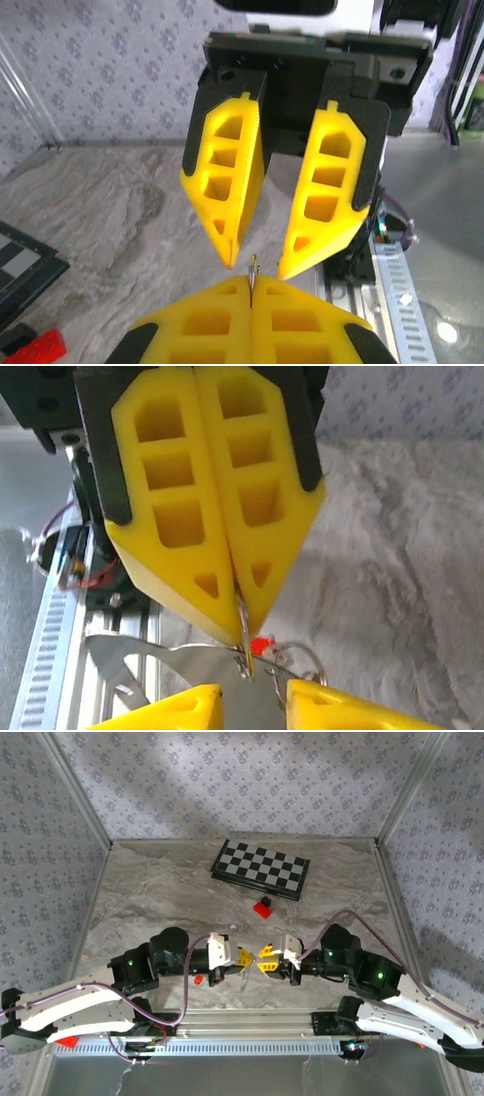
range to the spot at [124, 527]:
8.6 centimeters
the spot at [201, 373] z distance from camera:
9.2 centimeters
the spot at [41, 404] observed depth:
11.7 centimeters
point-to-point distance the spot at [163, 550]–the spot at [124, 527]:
0.9 centimeters
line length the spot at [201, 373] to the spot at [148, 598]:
39.5 centimeters
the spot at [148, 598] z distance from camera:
46.2 centimeters
